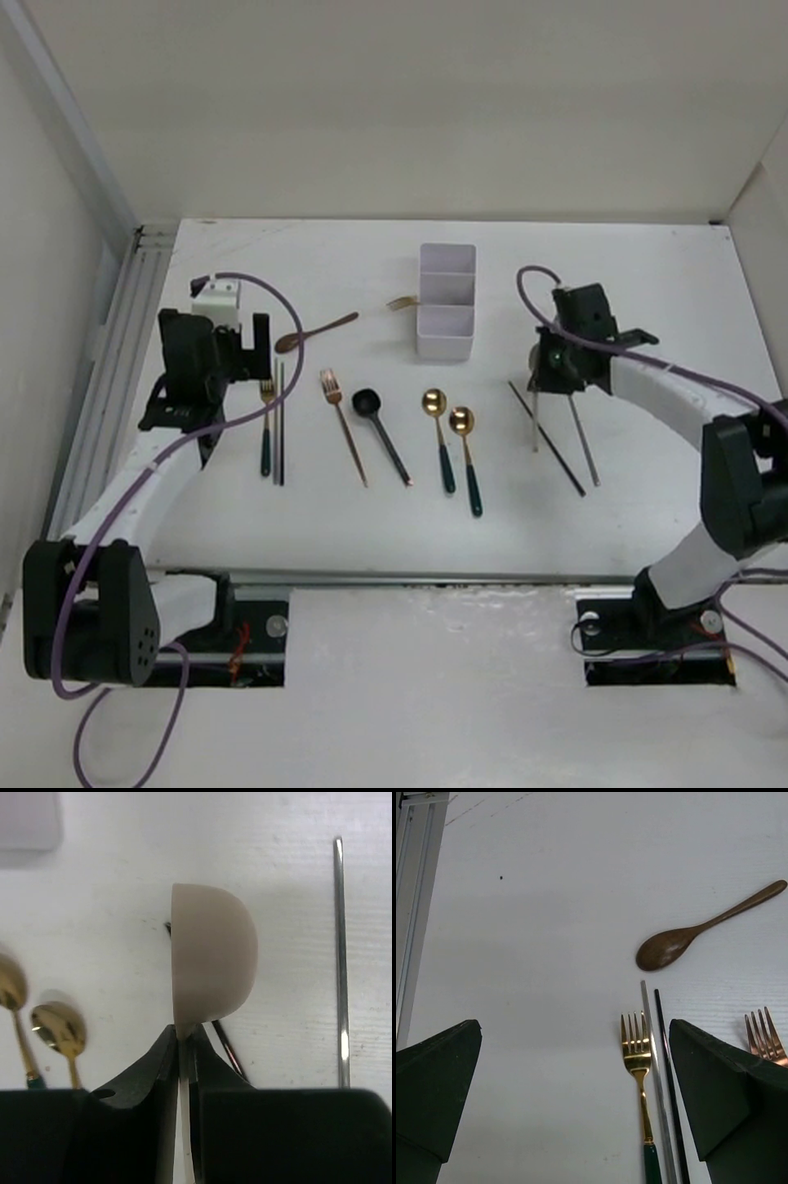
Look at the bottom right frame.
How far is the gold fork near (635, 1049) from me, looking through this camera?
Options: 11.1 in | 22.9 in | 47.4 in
11.1 in
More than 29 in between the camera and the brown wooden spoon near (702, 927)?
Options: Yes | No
No
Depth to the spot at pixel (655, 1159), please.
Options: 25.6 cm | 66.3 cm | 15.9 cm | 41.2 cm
25.6 cm
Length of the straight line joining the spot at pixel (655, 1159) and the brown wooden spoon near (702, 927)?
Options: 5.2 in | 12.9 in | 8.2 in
8.2 in
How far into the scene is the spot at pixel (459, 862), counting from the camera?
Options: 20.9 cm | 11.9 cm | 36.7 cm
36.7 cm
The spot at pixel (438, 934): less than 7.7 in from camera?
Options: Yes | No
No
